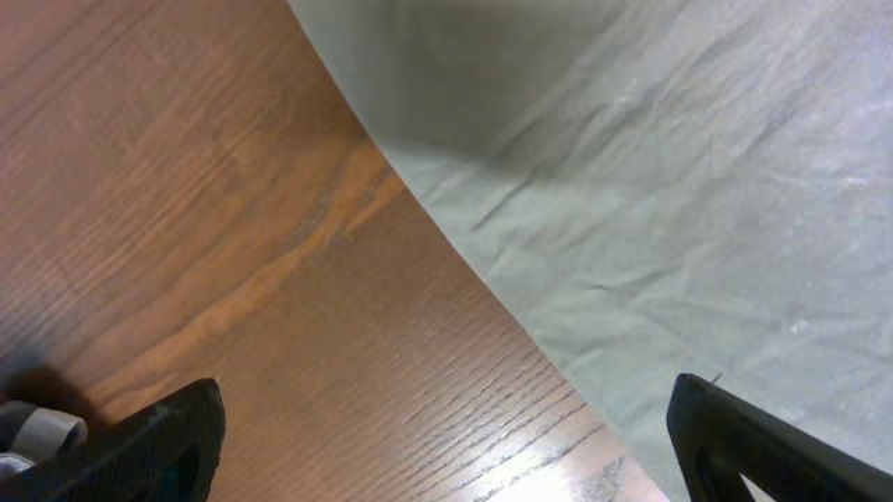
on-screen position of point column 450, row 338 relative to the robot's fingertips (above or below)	above
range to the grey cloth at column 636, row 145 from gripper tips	6.6 in
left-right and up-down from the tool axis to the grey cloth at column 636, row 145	3.5 in right and 1.1 in up
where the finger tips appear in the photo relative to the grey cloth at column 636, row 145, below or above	below
